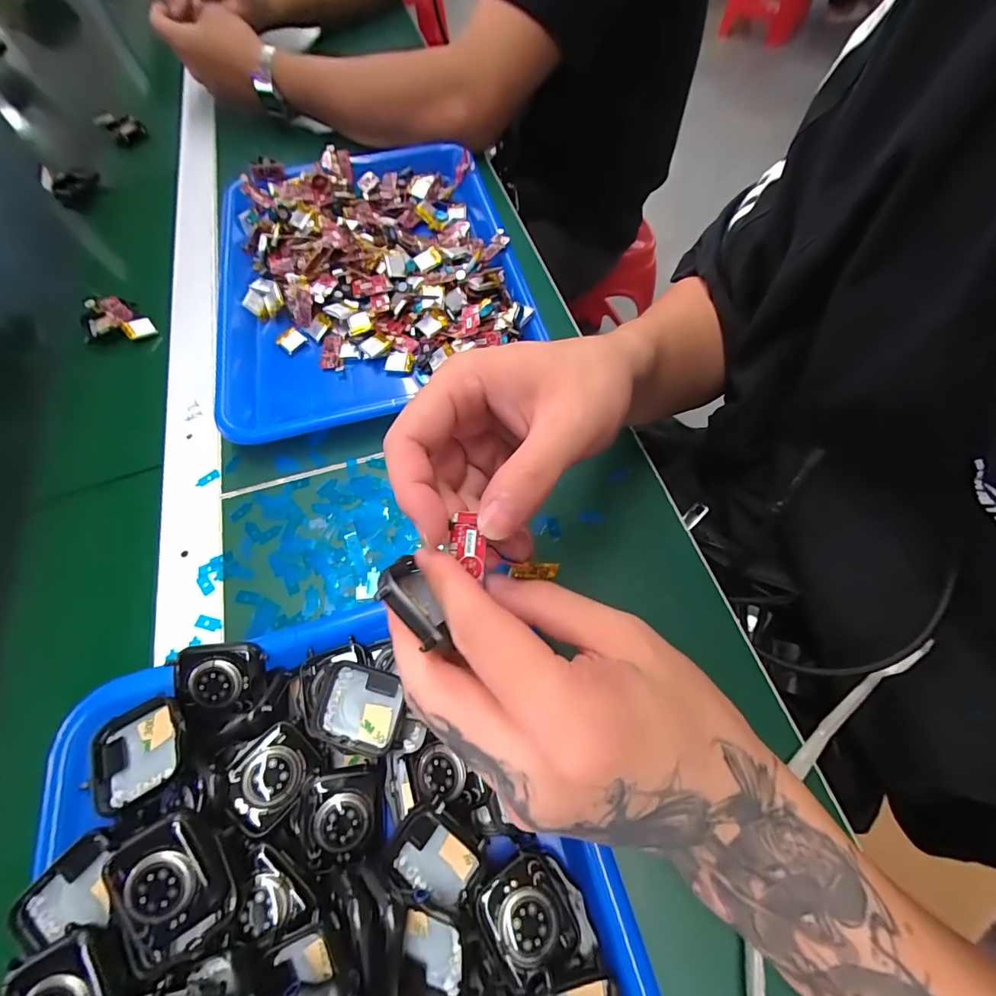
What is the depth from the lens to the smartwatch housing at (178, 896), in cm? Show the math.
Opposite edges: (148, 827), (196, 958)
Actual size across the view ≈ 5.7 cm
Apparent size = √((196 − 148)² + (958 − 827)²) = 140 px
Focal length ≈ 440 px
Distance from the camera = focal length × actual size ÷ apparent size = 440 × 5.7 ÷ 140 = 17.9 cm
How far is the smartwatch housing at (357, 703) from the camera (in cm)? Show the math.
Opposite edges: (370, 667), (344, 751)
Actual size across the view ≈ 4.4 cm
Apparent size = √((370 − 344)² + (751 − 667)²) = 88 px
Distance from the camera = focal length × actual size ÷ apparent size = 440 × 4.4 ÷ 88 = 22.0 cm
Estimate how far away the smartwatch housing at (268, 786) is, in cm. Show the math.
Opposite edges: (307, 739), (233, 814)
Actual size across the view ≈ 5.0 cm
Apparent size = √((307 − 233)² + (814 − 739)²) = 105 px
Distance from the camera = focal length × actual size ÷ apparent size = 440 × 5.0 ÷ 105 = 21.0 cm
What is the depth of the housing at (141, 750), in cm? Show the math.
Opposite edges: (169, 698), (102, 815)
Actual size across the view ≈ 6.4 cm
Apparent size = √((169 − 102)² + (815 − 698)²) = 135 px
Distance from the camera = focal length × actual size ÷ apparent size = 440 × 6.4 ÷ 135 = 20.9 cm
